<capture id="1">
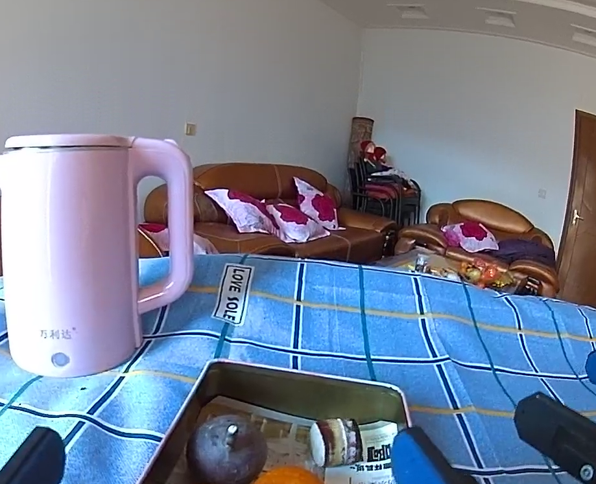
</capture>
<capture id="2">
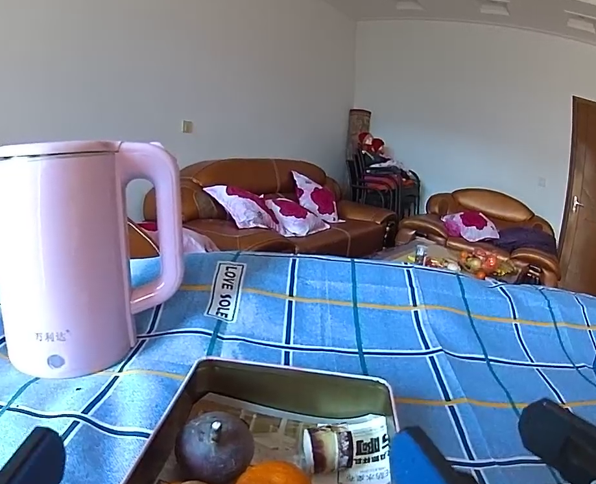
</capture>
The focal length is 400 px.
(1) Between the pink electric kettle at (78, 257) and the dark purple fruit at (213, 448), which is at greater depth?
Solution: the pink electric kettle
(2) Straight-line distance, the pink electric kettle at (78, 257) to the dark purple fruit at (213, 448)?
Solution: 0.7 feet
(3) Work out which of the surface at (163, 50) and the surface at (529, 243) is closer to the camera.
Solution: the surface at (163, 50)
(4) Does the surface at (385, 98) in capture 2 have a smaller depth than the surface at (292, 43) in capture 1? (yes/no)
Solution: no
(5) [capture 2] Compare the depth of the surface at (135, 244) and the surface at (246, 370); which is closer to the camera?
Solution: the surface at (246, 370)
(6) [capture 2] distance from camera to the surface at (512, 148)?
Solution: 12.4 feet
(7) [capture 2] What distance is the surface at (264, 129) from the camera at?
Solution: 11.3 feet
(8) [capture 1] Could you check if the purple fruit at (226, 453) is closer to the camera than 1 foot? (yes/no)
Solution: yes
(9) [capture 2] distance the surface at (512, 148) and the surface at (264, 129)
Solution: 8.6 feet
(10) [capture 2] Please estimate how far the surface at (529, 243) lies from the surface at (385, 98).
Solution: 7.7 feet
